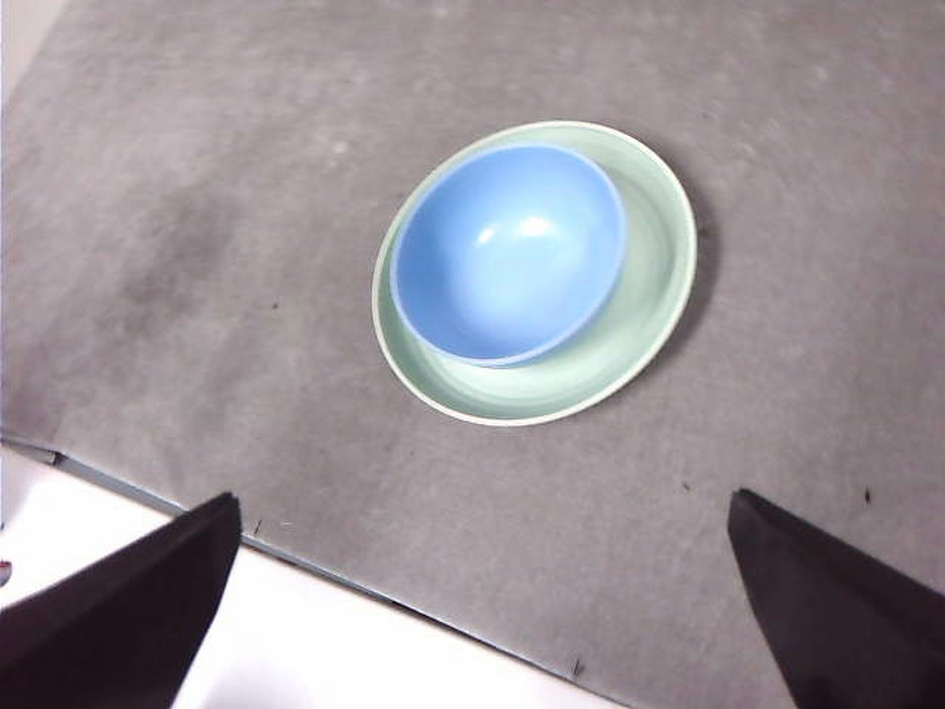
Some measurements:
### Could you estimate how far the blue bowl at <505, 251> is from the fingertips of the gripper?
About 32.7 centimeters from the blue bowl at <505, 251>.

